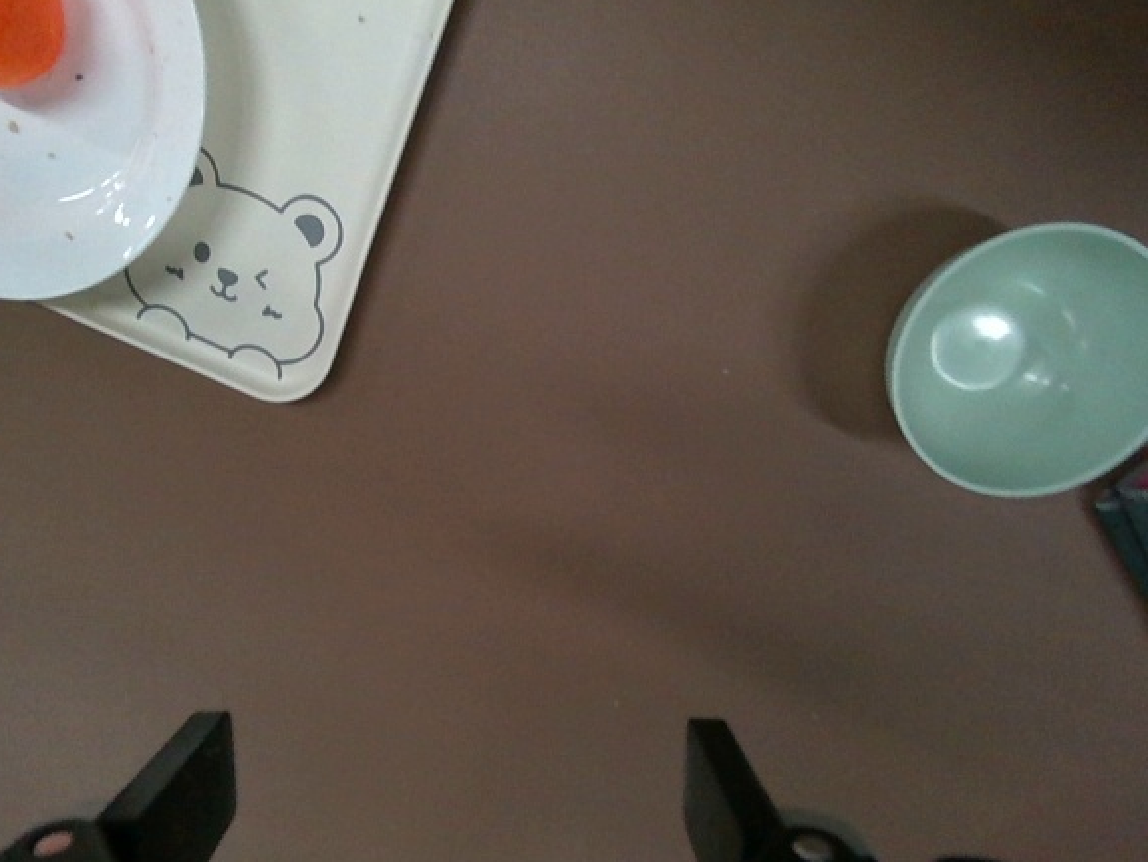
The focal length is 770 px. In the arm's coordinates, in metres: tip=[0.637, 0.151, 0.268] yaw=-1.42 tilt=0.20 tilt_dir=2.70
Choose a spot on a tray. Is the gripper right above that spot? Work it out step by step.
Tray: at (320, 60)
Spot straight below the gripper: (548, 428)
Gap right in the picture ≈ -0.111 m
Gap up in the picture ≈ 0.186 m
Picture right, in the arm's axes = (cos(yaw), sin(yaw)) = (cos(-1.42), sin(-1.42)) = (0.150, -0.989)
Picture up, in the arm's axes = (-sin(yaw), cos(yaw)) = (0.989, 0.150)
Move = gap right × picture right + gap up × picture up = -0.111 × (0.150, -0.989) + 0.186 × (0.989, 0.150) = (0.167, 0.138) m
New position = tip + move = (0.637, 0.151) + (0.167, 0.138) = (0.804, 0.289) m
Distance to move = √(0.167² + 0.138²) = 0.217 m
Lined up (within 0.02 m)? 0.217 ≥ 0.02, so no
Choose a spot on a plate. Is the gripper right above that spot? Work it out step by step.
Plate: at (24, 193)
Spot straight below the gripper: (548, 428)
Gap right in the picture ≈ -0.281 m
Gap up in the picture ≈ 0.127 m
Picture right, in the arm's axes = (cos(yaw), sin(yaw)) = (cos(-1.42), sin(-1.42)) = (0.150, -0.989)
Picture up, in the arm's axes = (-sin(yaw), cos(yaw)) = (0.989, 0.150)
Move = gap right × picture right + gap up × picture up = -0.281 × (0.150, -0.989) + 0.127 × (0.989, 0.150) = (0.083, 0.297) m
New position = tip + move = (0.637, 0.151) + (0.083, 0.297) = (0.720, 0.448) m
Distance to move = √(0.083² + 0.297²) = 0.308 m
Lined up (within 0.02 m)? 0.308 ≥ 0.02, so no
